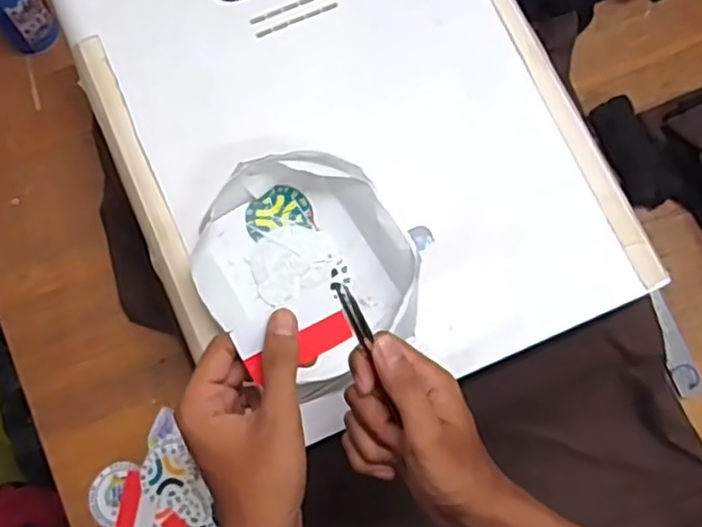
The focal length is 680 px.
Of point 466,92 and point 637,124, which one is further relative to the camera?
point 637,124

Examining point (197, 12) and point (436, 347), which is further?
point (197, 12)

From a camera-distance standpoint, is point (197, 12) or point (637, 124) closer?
point (197, 12)

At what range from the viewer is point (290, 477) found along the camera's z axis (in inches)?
14.90

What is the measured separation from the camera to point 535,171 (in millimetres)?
625

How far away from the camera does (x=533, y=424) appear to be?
68.2 cm

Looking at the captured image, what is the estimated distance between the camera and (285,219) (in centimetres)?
59.5

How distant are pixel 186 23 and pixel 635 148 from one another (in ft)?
1.62

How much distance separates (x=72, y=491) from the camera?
2.217ft

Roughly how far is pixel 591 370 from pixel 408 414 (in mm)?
343

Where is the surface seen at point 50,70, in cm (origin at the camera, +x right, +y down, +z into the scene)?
(-36.4, -23.3, 81.4)

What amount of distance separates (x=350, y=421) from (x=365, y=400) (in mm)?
27

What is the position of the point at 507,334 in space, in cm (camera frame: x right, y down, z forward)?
(13.1, 6.1, 58.2)

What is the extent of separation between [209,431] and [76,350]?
15.19 inches

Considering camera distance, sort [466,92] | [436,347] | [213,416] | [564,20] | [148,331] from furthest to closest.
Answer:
[564,20] > [148,331] > [466,92] > [436,347] > [213,416]

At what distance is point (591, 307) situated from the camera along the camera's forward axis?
0.59 metres

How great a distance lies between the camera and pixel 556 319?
58.9cm

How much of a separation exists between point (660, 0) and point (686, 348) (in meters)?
0.42

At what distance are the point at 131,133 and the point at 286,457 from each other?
0.36m

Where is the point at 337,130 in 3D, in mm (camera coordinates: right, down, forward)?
(-14, -121, 630)

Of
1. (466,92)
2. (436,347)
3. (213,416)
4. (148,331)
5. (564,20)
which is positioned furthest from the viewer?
(564,20)

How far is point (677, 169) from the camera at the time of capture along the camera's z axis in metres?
0.78

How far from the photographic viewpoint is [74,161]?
2.530ft
